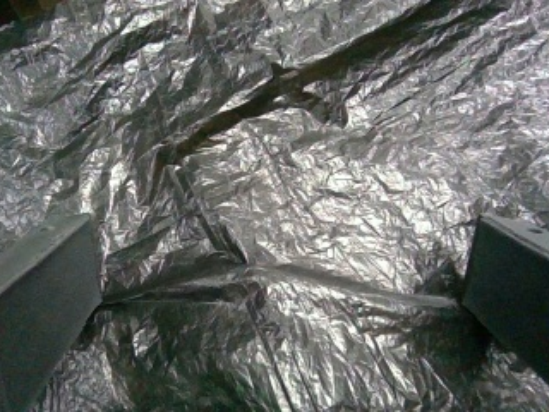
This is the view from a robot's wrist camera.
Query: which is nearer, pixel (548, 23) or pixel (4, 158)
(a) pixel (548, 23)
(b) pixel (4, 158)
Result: b
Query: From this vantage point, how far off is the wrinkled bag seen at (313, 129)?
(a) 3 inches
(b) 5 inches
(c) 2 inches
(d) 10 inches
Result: b
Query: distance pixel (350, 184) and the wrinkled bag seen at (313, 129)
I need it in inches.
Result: 1 inch
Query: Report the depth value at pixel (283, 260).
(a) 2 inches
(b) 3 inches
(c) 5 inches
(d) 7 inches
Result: c
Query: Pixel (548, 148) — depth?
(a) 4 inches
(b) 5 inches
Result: b
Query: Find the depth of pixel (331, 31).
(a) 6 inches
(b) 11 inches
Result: a
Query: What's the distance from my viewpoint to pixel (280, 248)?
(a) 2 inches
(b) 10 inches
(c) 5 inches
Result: c
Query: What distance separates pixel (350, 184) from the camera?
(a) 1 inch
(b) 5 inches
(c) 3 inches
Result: b
